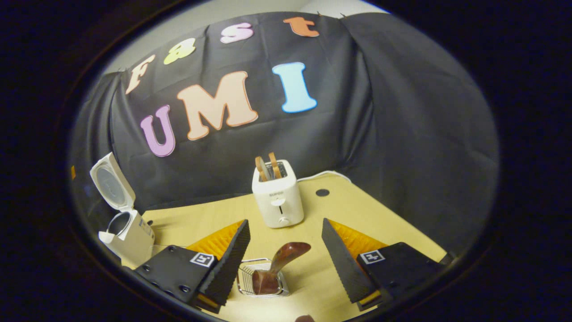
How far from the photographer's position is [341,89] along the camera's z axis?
1.900ft

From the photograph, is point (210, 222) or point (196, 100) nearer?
point (210, 222)

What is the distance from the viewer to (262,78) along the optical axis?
0.56m

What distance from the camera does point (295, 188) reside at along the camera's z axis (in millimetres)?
360

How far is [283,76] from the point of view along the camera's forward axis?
0.56 meters

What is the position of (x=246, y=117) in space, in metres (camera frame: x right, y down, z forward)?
(-0.179, -0.236, 0.612)

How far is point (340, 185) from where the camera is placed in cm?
54.8

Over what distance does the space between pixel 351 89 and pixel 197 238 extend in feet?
3.25

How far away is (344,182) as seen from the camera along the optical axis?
0.56m

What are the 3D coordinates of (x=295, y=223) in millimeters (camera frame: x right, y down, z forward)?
(29, 197, 388)

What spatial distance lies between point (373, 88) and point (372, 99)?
0.07m

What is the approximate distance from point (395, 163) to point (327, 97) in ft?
1.67

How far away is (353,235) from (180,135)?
2.634ft

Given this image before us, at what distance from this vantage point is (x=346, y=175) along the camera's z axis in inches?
28.79

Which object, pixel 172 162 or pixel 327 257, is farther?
pixel 172 162

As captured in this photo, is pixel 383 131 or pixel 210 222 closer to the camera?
pixel 210 222

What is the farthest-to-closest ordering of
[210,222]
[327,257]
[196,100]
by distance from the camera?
[196,100] > [210,222] > [327,257]

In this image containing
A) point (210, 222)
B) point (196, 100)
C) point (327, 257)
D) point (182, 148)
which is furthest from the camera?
point (182, 148)

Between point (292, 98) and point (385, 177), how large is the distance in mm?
682

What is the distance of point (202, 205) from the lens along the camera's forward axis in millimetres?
570

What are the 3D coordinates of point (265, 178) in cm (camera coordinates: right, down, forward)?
(-5.9, 4.8, 41.1)

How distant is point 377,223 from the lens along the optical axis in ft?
1.03

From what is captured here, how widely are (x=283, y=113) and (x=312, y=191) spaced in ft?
1.33
